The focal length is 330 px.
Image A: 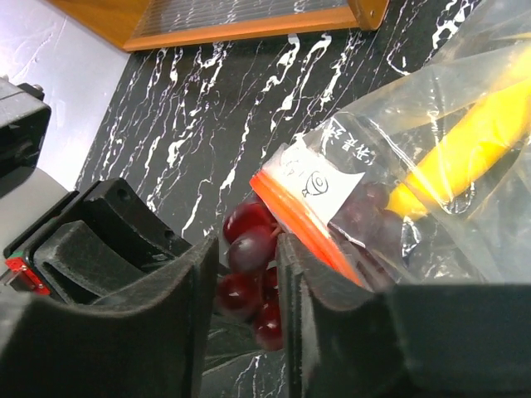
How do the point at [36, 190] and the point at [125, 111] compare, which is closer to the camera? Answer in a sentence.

Looking at the point at [36, 190] and the point at [125, 111], what sits nearer the lens is the point at [36, 190].

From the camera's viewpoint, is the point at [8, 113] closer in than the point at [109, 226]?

Yep

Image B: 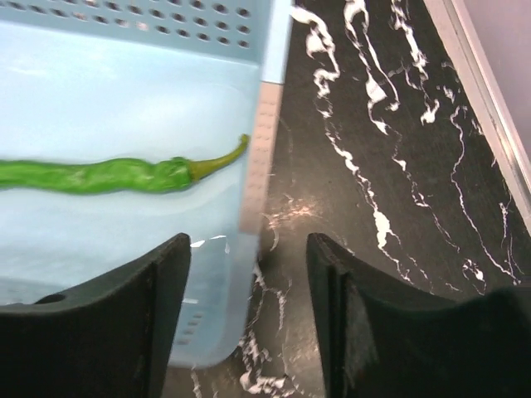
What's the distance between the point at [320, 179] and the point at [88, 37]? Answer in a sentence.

The vector from the point at [320, 179] to the point at [88, 37] has a length of 8.3 in.

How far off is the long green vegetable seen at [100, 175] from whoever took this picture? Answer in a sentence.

The long green vegetable seen at [100, 175] is at a depth of 8.8 in.

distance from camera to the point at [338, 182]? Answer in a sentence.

The image puts the point at [338, 182] at a depth of 9.9 in.

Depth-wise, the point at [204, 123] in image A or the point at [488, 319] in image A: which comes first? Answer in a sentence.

Between the point at [204, 123] in image A and the point at [488, 319] in image A, the one closer to the camera is the point at [488, 319] in image A.

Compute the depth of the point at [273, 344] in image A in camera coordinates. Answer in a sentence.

The scene depth at the point at [273, 344] in image A is 6.3 in.

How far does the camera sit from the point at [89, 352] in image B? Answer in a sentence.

In camera coordinates, the point at [89, 352] in image B has a depth of 2.5 in.

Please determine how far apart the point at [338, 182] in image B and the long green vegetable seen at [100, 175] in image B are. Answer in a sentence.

The point at [338, 182] in image B and the long green vegetable seen at [100, 175] in image B are 6.8 in apart.

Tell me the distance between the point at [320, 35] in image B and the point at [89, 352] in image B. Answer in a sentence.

The actual distance between the point at [320, 35] in image B and the point at [89, 352] in image B is close to 10.7 in.

